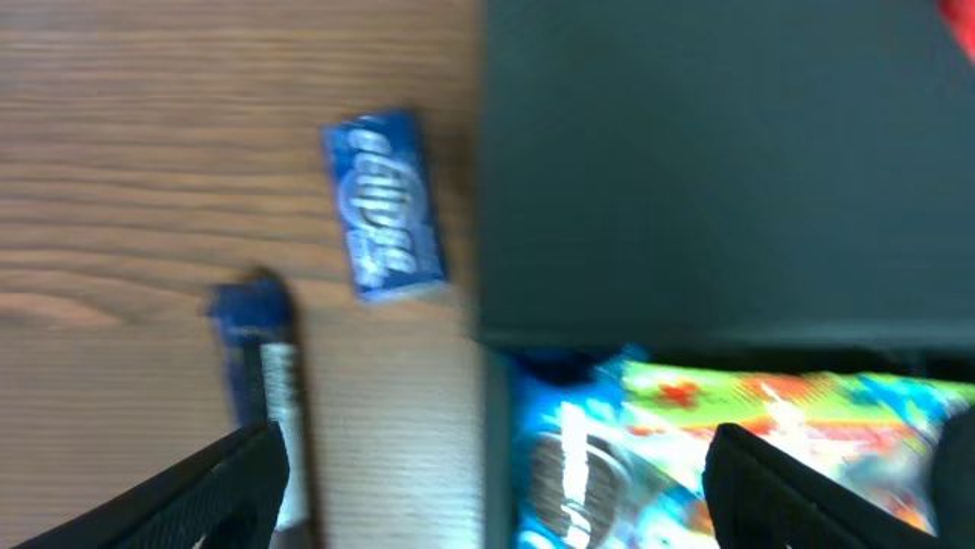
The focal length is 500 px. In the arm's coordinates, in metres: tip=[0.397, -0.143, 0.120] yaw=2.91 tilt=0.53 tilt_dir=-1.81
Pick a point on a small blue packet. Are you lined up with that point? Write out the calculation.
Small blue packet: at (387, 214)
Where the gripper would land: (488, 372)
Offset right in the image ≈ -0.042 m
Offset up in the image ≈ 0.067 m
Image right, in the arm's axes = (cos(yaw), sin(yaw)) = (cos(2.91), sin(2.91)) = (-0.973, 0.230)
Image up, in the arm's axes = (-sin(yaw), cos(yaw)) = (-0.230, -0.973)
Move = offset right × image right + offset up × image up = -0.042 × (-0.973, 0.230) + 0.067 × (-0.230, -0.973) = (0.025, -0.075) m
Goal = tip + move = (0.397, -0.143) + (0.025, -0.075) = (0.422, -0.218) m
Length of the move = √(0.025² + (-0.075)²) = 0.079 m
Lined up (within 0.02 m)? 0.079 ≥ 0.02, so no
